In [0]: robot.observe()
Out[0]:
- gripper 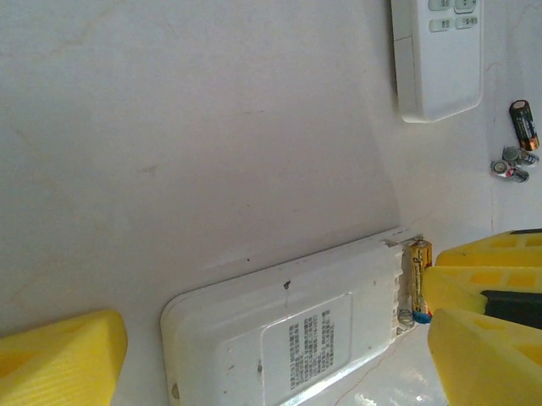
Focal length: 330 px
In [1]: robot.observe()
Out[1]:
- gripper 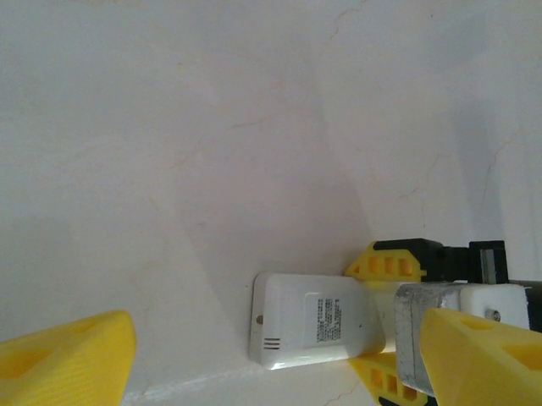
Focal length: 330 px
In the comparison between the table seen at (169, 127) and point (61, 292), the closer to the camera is point (61, 292).
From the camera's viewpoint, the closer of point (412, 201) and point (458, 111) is point (412, 201).
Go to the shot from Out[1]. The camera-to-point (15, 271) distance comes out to 5.4 inches.
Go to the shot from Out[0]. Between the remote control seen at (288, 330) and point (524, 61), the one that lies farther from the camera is point (524, 61).
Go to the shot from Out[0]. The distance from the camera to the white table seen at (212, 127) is 4.0 inches.
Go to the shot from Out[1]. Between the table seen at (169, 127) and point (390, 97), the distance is 8.2 inches.
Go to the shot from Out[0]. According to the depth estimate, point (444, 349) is 3.4 inches from the camera.
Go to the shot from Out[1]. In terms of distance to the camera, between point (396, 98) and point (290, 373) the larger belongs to point (396, 98).
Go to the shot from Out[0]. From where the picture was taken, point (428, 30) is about 5.3 inches away.
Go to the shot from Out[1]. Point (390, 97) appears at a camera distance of 11.8 inches.
